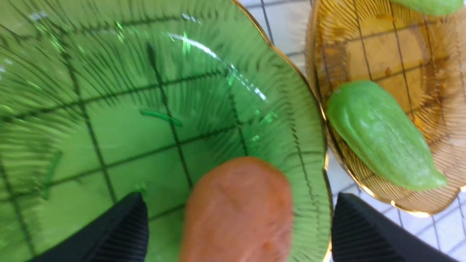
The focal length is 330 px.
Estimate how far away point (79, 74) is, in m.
0.187
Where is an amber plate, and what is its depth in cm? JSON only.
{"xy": [382, 47], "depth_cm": 31.3}
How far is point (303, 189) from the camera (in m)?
0.235
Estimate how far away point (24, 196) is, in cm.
17.5
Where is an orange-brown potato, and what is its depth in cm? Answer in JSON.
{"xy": [236, 214], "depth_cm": 17.2}
